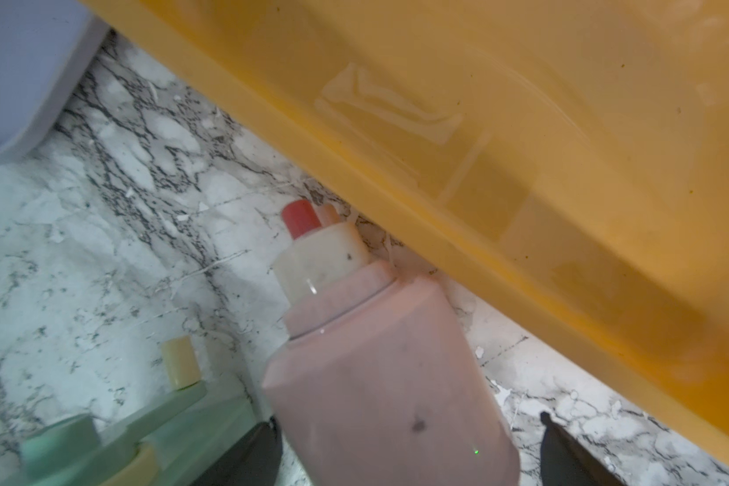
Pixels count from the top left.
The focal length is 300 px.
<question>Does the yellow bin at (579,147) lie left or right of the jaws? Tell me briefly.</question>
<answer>Should be right.</answer>
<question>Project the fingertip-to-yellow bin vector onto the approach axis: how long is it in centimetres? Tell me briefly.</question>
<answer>9.6 cm.</answer>
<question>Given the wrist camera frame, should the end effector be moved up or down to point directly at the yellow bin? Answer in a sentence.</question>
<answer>Go up to aim at the yellow bin.</answer>
